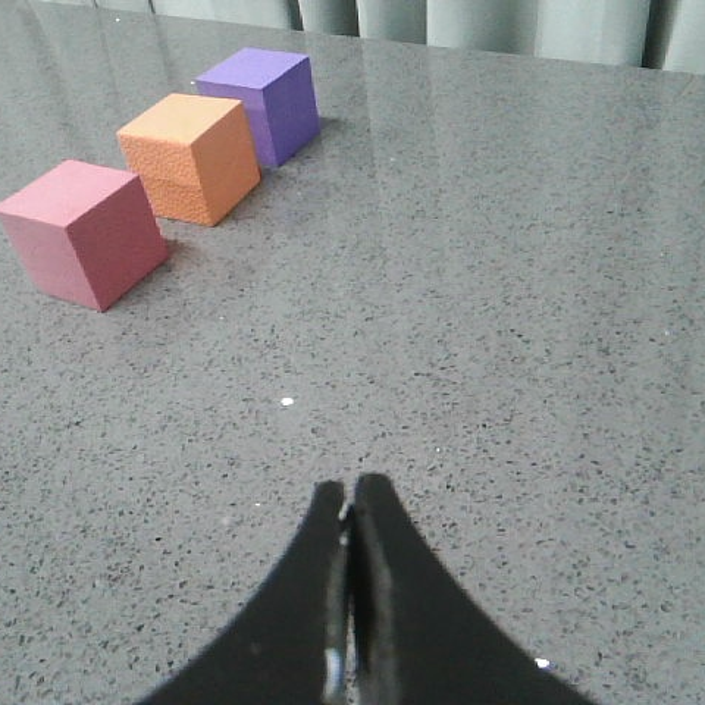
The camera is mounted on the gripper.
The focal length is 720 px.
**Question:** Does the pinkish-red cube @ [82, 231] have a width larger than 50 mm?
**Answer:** yes

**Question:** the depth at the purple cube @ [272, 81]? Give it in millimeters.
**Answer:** 500

